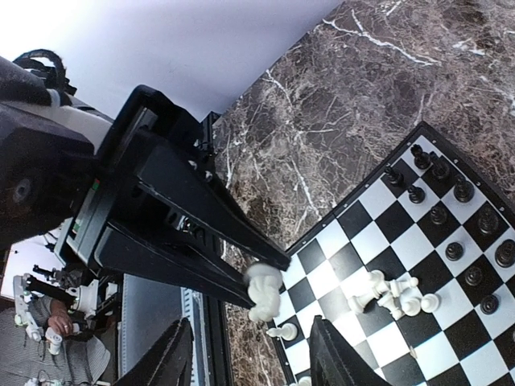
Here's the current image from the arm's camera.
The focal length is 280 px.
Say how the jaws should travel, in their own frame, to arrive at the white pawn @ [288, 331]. Right: 40 millimetres, down: 163 millimetres, forward: 118 millimetres
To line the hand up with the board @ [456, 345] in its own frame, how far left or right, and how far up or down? Right: 163 millimetres, down: 87 millimetres
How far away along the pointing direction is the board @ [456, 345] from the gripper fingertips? 25 millimetres
